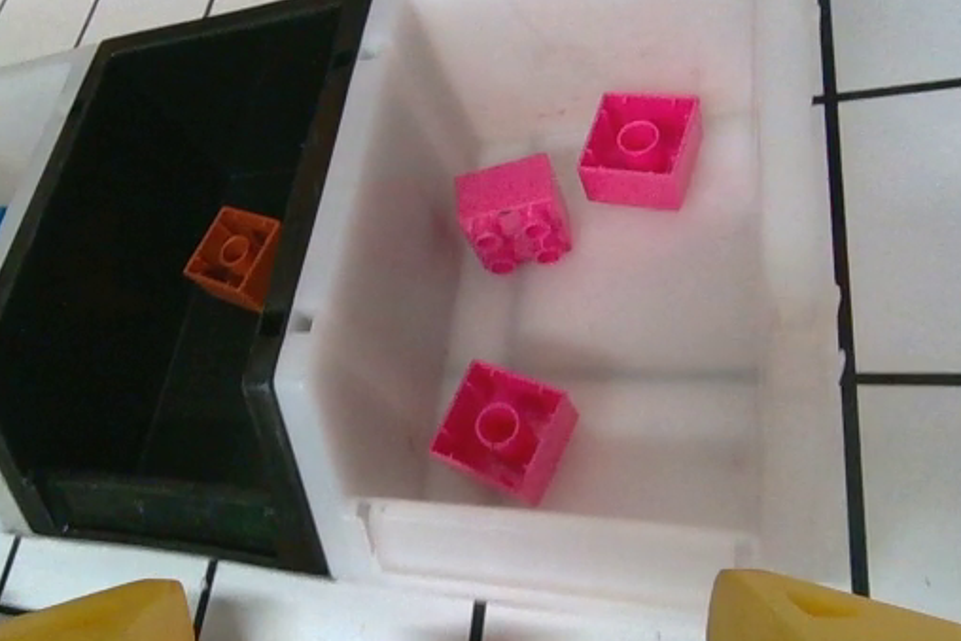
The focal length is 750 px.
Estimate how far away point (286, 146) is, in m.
0.311
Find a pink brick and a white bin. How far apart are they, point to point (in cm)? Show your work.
Pink brick: at (507, 428), depth: about 22.0 cm
White bin: at (683, 324), depth: about 23.1 cm
Offset in the image plane: about 6.4 cm
Depth offset = 23.1 - 22.0 = 1.1 cm
Total distance = sqrt(offset in the image plane^2 + depth offset^2) = sqrt(6.4^2 + 1.1^2) = 6.5 cm
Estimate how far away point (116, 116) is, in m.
0.279
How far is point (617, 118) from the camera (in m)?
0.247
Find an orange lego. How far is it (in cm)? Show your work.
Pixel: (229, 265)
Edge pixels: (220, 297), (248, 213)
Size in the image = sqrt((248 - 220)^2 + (297 - 213)^2) = 89 px
True size: about 3.5 cm
Depth = focal length * true size / size in the image = 750 * 3.5 / 89 = 29.5 cm
